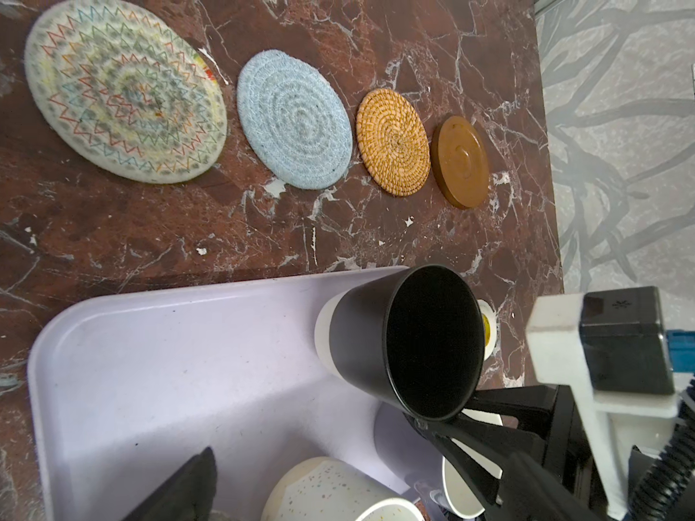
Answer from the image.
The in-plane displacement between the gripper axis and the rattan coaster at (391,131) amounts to 0.039 m to the right and 0.072 m up.
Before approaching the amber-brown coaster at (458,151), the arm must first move 0.132 m to the right and 0.047 m up.
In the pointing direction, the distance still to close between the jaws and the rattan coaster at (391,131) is 0.319 m.
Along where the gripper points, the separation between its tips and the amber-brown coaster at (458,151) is 0.379 m.
